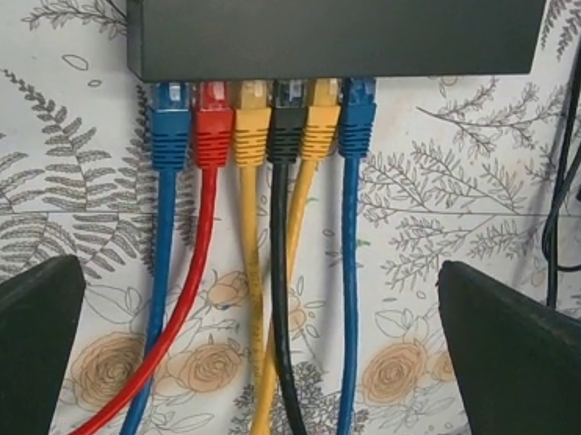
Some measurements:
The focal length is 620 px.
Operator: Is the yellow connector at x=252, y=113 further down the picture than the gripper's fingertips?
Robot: No.
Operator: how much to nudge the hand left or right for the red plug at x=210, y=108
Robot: Left: 1.7 centimeters.
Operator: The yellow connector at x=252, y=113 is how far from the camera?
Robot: Around 21.5 centimeters.
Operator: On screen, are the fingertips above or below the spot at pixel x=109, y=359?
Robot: Above.
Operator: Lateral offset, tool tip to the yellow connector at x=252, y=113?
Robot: Left: 0.3 centimeters.
